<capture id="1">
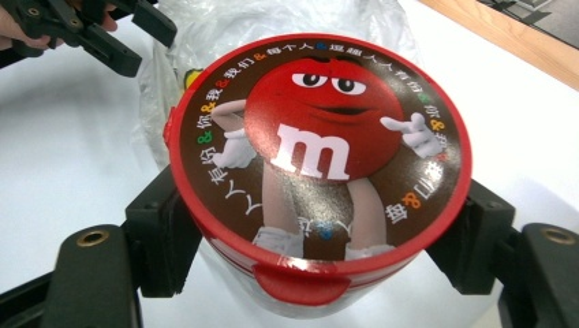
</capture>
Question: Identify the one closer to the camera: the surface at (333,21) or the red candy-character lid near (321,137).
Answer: The red candy-character lid near (321,137).

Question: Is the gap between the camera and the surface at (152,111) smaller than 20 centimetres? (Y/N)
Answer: N.

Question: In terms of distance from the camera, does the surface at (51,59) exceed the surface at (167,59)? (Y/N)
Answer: Y.

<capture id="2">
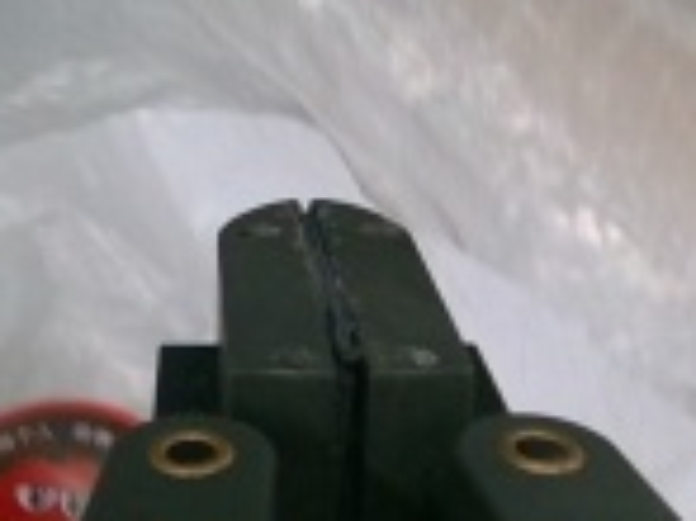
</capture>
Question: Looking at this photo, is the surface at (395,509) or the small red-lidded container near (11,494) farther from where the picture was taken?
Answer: The small red-lidded container near (11,494).

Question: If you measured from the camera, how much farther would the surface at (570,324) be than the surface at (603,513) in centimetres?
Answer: 25.2 centimetres.

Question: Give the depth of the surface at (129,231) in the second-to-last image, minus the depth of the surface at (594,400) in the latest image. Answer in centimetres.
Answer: -23.7 centimetres.

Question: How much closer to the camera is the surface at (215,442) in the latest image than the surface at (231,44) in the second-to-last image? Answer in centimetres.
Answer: 25.3 centimetres.

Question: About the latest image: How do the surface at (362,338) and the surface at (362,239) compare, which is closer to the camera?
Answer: The surface at (362,338).

